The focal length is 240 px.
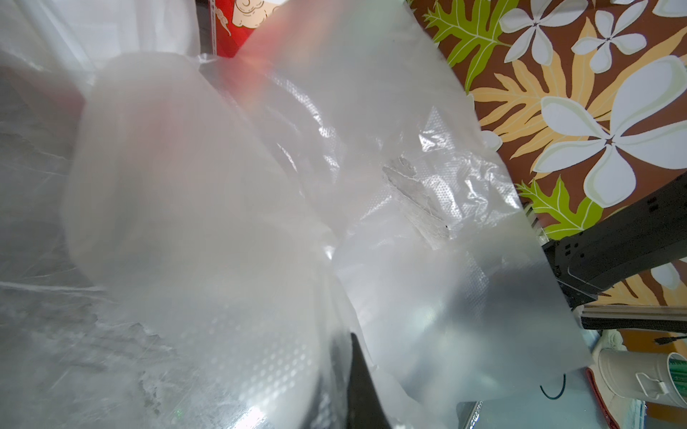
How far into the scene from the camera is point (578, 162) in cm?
53.9

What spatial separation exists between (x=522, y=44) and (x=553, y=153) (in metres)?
0.24

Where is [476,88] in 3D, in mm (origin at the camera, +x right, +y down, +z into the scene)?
(358, -309, 641)

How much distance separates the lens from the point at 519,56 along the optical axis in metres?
0.55

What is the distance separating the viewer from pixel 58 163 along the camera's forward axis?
223mm

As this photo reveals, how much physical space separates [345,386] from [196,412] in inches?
9.60

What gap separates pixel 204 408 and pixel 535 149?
2.544ft

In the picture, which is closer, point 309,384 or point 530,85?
point 309,384

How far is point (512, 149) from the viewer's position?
627 mm

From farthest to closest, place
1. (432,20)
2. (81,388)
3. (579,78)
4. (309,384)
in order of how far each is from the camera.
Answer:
(432,20), (579,78), (81,388), (309,384)

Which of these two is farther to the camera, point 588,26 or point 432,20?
point 432,20

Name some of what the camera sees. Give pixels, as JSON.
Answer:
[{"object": "empty plastic bag", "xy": [408, 186]}]

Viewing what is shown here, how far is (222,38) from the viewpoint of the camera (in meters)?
0.23

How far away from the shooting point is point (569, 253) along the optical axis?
309mm

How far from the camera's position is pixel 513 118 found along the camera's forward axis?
1.976ft

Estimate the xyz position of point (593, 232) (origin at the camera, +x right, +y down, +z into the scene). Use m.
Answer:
(0.299, 0.023, 0.285)

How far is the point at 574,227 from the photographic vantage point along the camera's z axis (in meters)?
0.59

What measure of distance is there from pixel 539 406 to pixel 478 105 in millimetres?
643
